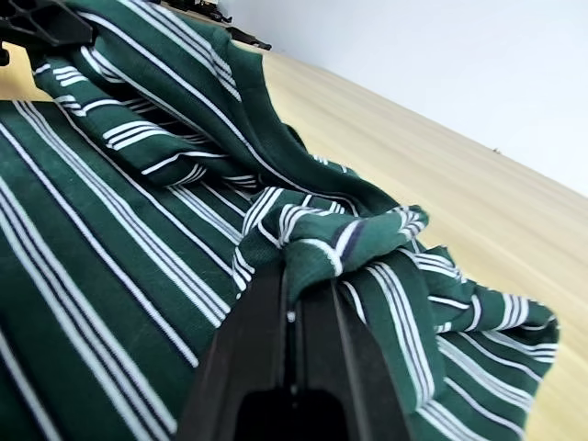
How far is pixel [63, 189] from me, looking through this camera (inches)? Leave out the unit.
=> 5.5
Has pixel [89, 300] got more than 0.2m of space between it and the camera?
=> no
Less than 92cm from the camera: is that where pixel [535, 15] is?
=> yes
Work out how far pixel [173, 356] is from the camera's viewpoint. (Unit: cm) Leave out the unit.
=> 10.4
